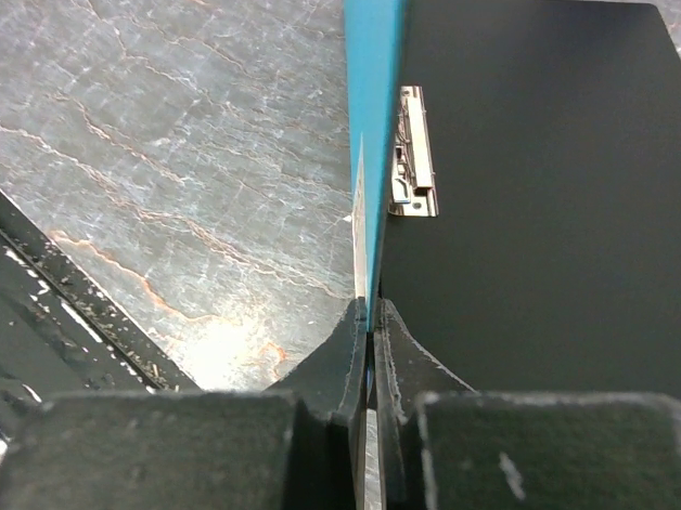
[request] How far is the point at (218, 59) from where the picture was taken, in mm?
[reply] around 326 millimetres
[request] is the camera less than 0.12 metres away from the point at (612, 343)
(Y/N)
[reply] N
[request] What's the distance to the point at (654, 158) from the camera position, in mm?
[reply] around 299 millimetres
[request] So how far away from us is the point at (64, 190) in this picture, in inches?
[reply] around 11.4 inches
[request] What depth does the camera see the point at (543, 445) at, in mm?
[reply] around 30 millimetres
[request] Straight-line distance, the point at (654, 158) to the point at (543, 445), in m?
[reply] around 0.343 metres
